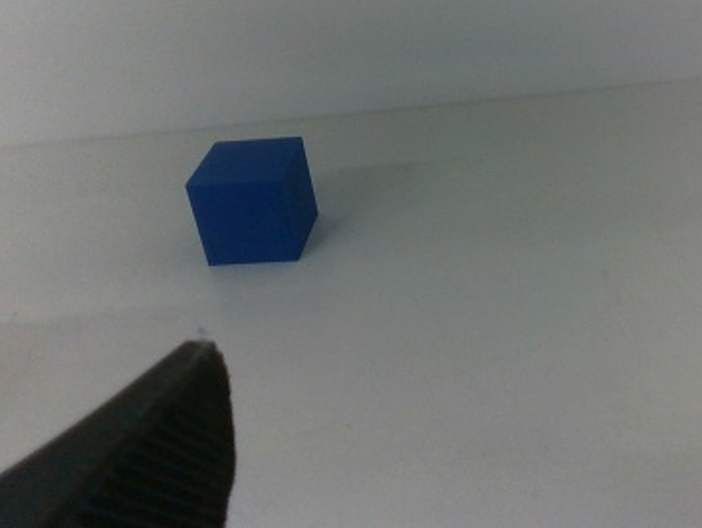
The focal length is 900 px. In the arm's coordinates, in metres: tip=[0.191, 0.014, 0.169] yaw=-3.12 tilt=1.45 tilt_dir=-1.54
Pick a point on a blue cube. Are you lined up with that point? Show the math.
Blue cube: pixel (250, 193)
Where the gripper would land if lowered vertically: below the picture
Offset right in the picture ≈ -0.123 m
Offset up in the picture ≈ 0.316 m
Picture right, in the arm's axes = (cos(yaw), sin(yaw)) = (cos(-3.12), sin(-3.12)) = (-1.000, -0.022)
Picture up, in the arm's axes = (-sin(yaw), cos(yaw)) = (0.022, -1.000)
Move = offset right * picture right + offset up * picture up = -0.123 * (-1.000, -0.022) + 0.316 * (0.022, -1.000) = (0.130, -0.313) m
Target = tip + move = (0.191, 0.014) + (0.130, -0.313) = (0.321, -0.299) m
Length of the move = sqrt(0.130^2 + (-0.313)^2) = 0.339 m
Lined up (within 0.02 m)? 0.339 >= 0.02, so no
